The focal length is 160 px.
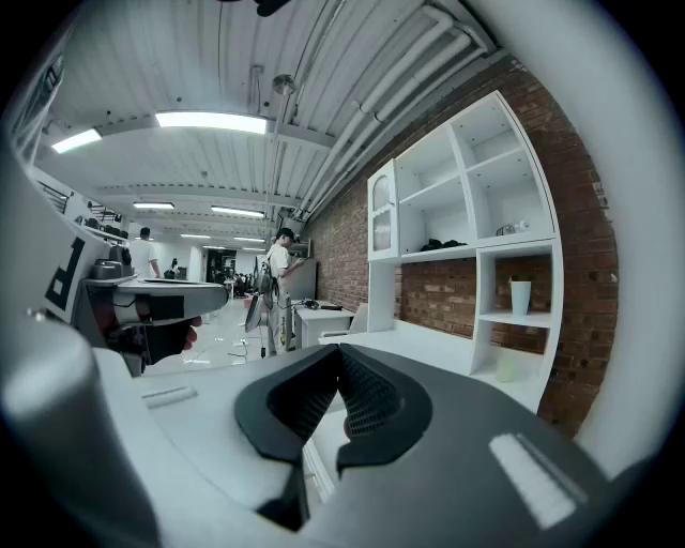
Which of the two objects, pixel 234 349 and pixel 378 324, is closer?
pixel 378 324

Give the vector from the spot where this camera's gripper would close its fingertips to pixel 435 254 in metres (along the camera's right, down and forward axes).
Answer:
(0.464, -0.126, 0.615)

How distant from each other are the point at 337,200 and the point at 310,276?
61.04 inches

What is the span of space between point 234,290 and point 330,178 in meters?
3.770

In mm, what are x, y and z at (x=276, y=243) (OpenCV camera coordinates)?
(-822, -331, 1983)

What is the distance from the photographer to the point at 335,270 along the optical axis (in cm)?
254.7

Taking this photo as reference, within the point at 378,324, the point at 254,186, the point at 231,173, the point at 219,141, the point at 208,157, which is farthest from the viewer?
the point at 254,186

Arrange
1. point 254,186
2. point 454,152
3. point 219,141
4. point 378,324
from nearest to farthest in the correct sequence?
point 454,152, point 378,324, point 219,141, point 254,186

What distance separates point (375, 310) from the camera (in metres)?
1.158

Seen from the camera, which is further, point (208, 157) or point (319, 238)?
point (319, 238)

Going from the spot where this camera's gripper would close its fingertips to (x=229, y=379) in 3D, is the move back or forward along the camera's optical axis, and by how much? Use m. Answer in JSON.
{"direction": "back", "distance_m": 0.054}

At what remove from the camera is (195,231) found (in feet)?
12.979

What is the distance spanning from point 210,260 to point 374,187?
4.953m

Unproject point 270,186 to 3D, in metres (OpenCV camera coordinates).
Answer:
(-1.443, -1.687, 2.955)

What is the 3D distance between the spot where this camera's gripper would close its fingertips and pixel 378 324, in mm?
1153

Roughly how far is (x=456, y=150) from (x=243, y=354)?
3.053 m

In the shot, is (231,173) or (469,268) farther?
(231,173)

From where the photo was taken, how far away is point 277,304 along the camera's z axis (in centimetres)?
175.3

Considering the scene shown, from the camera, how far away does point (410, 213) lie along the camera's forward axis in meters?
0.951

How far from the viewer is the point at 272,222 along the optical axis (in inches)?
174.65

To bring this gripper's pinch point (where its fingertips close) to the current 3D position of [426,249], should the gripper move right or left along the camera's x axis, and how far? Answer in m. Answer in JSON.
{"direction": "right", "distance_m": 0.507}

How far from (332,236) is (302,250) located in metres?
1.508

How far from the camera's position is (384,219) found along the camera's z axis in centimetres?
102.2

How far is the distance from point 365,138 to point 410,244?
4.386 feet

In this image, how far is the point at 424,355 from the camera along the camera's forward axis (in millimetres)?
722

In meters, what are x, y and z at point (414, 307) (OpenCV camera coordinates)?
(0.557, 0.290, 1.145)

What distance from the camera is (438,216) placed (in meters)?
0.922
